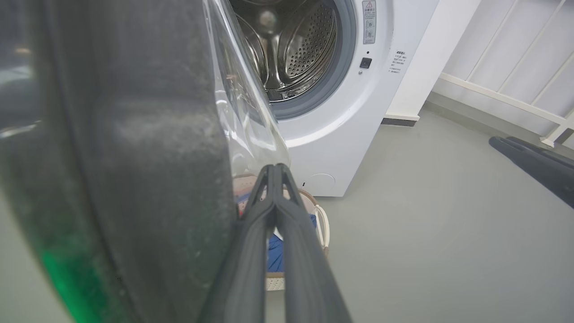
estimated depth of the point at (386, 270) ... 62.0 centimetres.
distance from camera to the point at (371, 290) ... 57.4 centimetres.
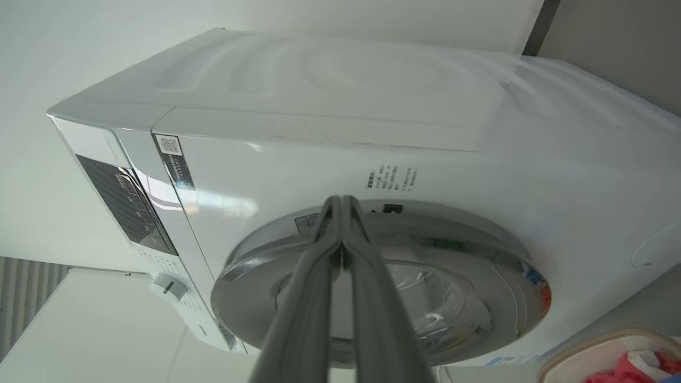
estimated depth of the point at (148, 316) ... 126.4 centimetres.
distance from camera to the point at (622, 132) ... 31.0 centimetres.
